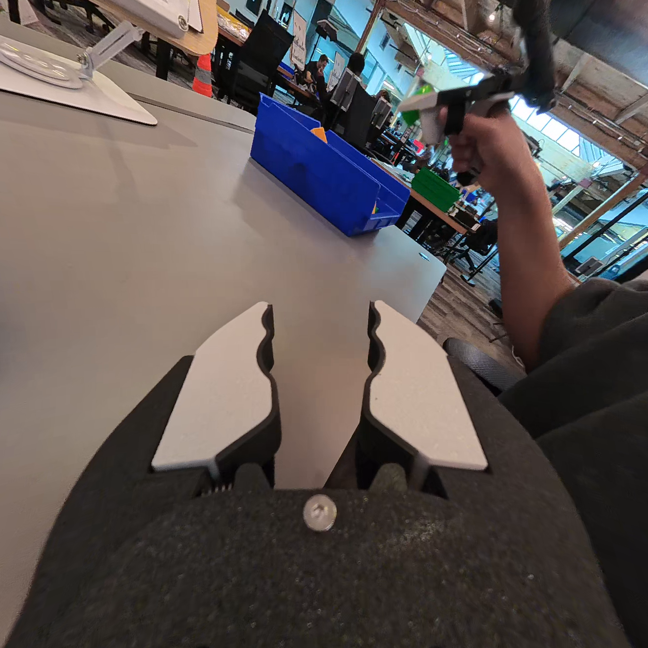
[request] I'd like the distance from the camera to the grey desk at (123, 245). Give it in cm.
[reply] 22.0 cm
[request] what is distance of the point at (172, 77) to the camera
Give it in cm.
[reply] 339.4 cm
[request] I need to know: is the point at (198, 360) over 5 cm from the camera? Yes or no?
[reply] yes
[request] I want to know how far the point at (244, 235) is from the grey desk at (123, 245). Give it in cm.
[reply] 13.2 cm
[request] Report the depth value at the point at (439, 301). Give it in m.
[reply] 2.732 m
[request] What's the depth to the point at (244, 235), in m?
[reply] 0.324 m
